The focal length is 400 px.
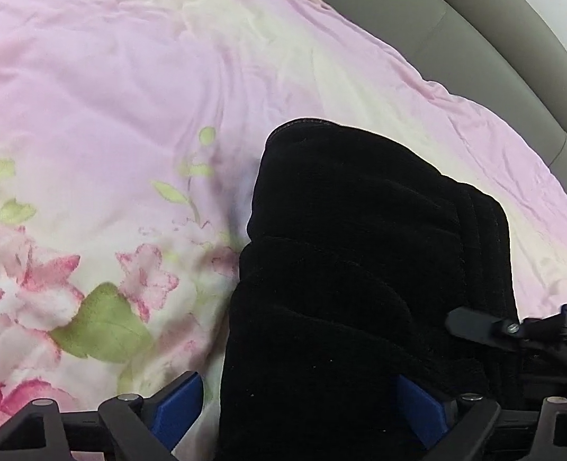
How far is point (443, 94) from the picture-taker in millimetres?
923

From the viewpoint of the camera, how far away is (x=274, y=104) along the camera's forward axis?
391mm

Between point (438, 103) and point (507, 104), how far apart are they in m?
0.448

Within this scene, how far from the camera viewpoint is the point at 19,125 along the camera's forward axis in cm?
19.4

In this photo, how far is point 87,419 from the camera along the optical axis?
83 mm

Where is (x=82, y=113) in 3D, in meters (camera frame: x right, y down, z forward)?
(-0.132, -0.082, 0.232)

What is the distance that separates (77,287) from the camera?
0.160 metres

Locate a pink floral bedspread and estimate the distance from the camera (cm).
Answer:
(58, 115), 21.8 cm

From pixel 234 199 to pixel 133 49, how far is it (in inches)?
7.01

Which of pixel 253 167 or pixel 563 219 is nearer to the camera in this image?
pixel 253 167

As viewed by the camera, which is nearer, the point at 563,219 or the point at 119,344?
the point at 119,344

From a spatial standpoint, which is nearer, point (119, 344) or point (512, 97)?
point (119, 344)

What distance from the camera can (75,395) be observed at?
0.133 metres

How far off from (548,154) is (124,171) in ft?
4.781

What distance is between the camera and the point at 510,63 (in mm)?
1082

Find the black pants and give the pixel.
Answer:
(365, 269)

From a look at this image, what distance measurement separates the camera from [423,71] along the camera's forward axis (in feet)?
3.568

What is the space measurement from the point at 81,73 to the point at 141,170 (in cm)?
10.6

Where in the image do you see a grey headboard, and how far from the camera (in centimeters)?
(481,25), 103.0 centimeters

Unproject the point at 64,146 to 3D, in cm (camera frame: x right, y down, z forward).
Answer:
(-12.9, -5.4, 20.7)
